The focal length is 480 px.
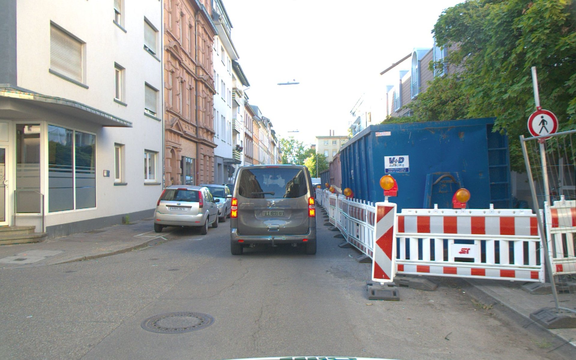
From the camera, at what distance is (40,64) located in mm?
12632

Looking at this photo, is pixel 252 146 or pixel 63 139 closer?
pixel 63 139

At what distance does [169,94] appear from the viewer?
24301mm

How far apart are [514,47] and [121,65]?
14497mm

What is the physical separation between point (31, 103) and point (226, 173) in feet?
97.1

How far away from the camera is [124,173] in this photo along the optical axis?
18.7 m

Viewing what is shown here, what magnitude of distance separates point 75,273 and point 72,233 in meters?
6.25

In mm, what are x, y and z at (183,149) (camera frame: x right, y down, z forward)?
(-6187, -1466, 27362)

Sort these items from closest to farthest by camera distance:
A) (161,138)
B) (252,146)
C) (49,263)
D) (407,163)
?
(407,163) → (49,263) → (161,138) → (252,146)

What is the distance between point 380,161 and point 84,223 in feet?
33.5

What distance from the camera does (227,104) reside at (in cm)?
4411

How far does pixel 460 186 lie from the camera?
8828 millimetres

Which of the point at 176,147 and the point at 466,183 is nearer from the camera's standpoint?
the point at 466,183

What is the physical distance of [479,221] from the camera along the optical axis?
7167 millimetres

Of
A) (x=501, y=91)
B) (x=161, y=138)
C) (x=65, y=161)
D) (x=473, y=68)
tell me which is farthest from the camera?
(x=161, y=138)

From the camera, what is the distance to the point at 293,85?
98.0ft

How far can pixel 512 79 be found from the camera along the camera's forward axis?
8.16 m

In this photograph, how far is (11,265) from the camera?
9553 millimetres

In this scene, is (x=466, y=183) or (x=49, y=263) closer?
(x=466, y=183)

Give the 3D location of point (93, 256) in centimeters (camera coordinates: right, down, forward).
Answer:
(-423, 160, 1029)

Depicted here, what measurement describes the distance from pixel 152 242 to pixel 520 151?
9.96m

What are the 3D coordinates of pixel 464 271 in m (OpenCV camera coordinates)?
(2.56, 1.34, 7.22)

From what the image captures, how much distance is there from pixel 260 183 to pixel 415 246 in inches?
128
